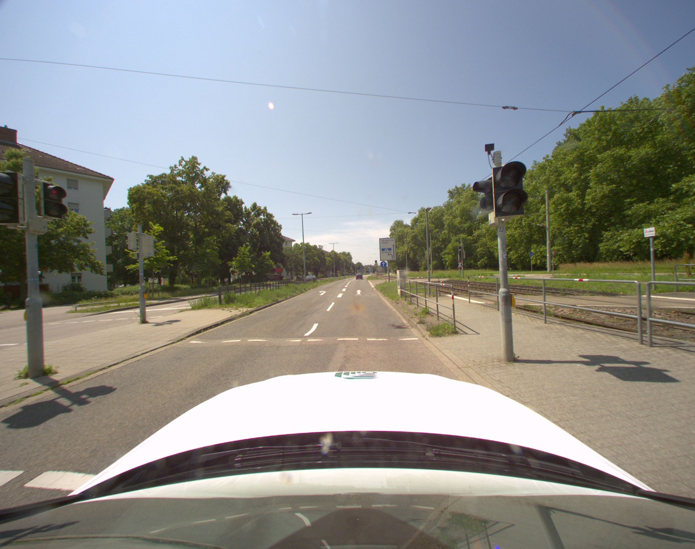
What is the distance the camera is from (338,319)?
28.6ft

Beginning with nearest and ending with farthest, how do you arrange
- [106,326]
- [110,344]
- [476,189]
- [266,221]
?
[476,189] < [110,344] < [106,326] < [266,221]

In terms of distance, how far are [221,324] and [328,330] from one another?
3.72 m

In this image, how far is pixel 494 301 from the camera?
9.53 m

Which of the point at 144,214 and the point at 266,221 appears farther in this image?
the point at 266,221

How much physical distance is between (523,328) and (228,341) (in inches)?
265

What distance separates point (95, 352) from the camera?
16.8 feet

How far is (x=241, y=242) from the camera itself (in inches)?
1724

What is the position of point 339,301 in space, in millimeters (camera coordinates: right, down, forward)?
(-701, 1535, 14198)

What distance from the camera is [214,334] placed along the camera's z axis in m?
6.99

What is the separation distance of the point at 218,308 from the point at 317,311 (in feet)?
15.4

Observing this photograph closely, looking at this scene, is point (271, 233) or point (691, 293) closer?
point (691, 293)

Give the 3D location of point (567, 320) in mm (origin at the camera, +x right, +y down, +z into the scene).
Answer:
(4942, 1077, 5977)

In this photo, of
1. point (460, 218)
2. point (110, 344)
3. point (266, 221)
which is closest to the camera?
point (110, 344)

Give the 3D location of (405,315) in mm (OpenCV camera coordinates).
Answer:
(1765, 1376, 8607)

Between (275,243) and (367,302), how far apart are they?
4715 cm

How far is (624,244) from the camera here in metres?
29.4

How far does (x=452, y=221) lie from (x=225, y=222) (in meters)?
57.7

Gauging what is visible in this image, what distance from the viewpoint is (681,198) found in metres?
29.5

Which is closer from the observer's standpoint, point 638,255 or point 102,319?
point 102,319

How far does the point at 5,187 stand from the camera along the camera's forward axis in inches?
151

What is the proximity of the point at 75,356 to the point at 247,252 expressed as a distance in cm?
4167

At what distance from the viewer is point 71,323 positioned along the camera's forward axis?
10.7 m
